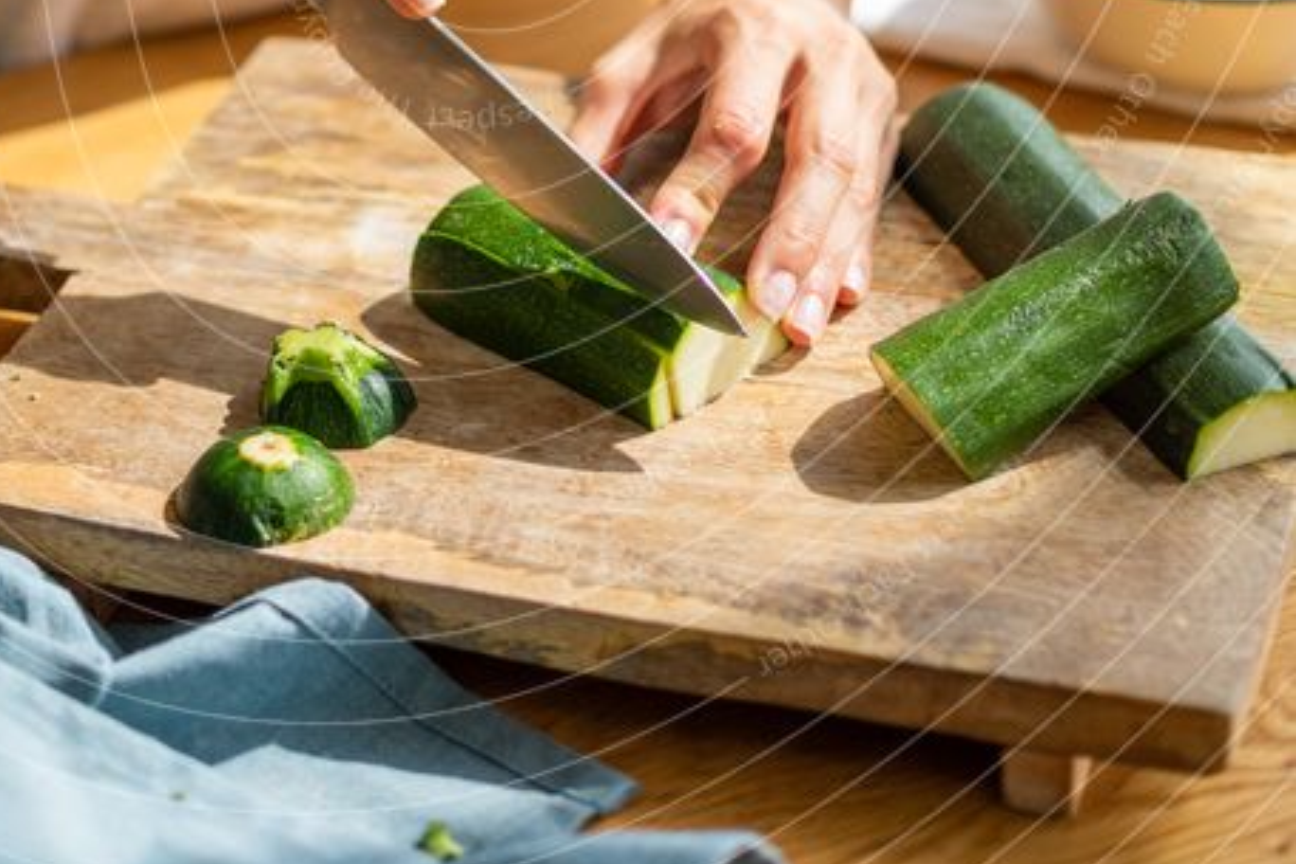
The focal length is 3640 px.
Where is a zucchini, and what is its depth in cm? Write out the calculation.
Location: (572, 314)
Opposite edges: (419, 243), (734, 382)
Size in the image = sqrt((734 - 419)^2 + (382 - 243)^2) = 344 px
True size: about 9.6 cm
Distance from the camera = focal length * true size / size in the image = 3640 * 9.6 / 344 = 101.6 cm
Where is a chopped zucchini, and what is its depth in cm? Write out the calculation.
Location: (1055, 203)
Opposite edges: (925, 100), (1266, 456)
Size in the image = sqrt((1266 - 925)^2 + (456 - 100)^2) = 493 px
True size: about 14.3 cm
Distance from the camera = focal length * true size / size in the image = 3640 * 14.3 / 493 = 105.6 cm
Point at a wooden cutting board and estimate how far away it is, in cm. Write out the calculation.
Location: (621, 507)
Opposite edges: (18, 348), (1269, 586)
Size in the image = sqrt((1269 - 18)^2 + (586 - 348)^2) = 1273 px
True size: about 33.7 cm
Distance from the camera = focal length * true size / size in the image = 3640 * 33.7 / 1273 = 96.4 cm
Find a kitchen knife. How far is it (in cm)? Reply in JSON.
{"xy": [476, 109], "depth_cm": 102.0}
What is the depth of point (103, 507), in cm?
96.8
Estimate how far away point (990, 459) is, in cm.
96.4
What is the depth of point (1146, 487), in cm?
95.8
